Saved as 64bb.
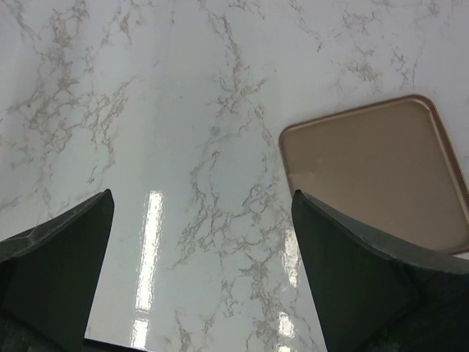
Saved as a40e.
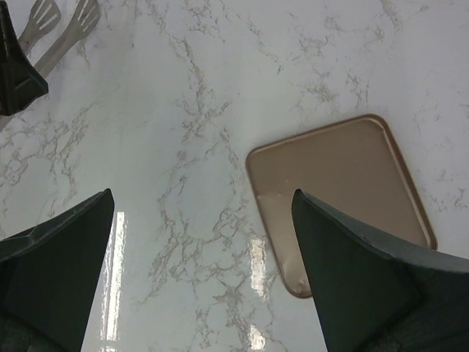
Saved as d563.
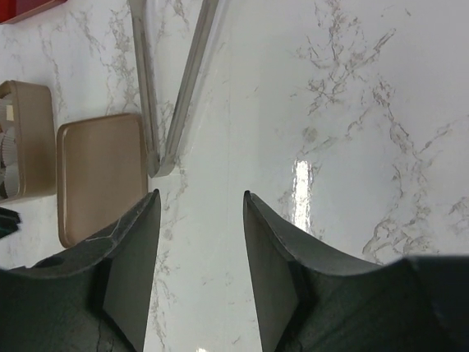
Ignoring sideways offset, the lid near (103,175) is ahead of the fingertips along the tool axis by 7.2 inches.
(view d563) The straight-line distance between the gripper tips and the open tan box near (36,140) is 16.9 inches.
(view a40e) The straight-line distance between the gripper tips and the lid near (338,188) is 11.7 inches.
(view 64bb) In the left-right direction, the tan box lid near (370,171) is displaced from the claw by 7.9 inches right.
